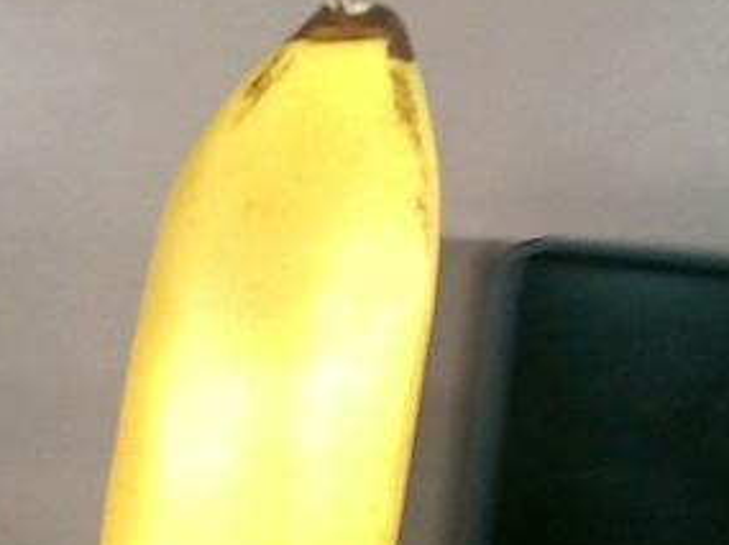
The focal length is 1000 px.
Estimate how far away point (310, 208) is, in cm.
11.1
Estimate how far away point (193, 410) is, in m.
0.111
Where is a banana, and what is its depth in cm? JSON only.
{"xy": [259, 474], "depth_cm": 11.1}
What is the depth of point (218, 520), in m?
0.111
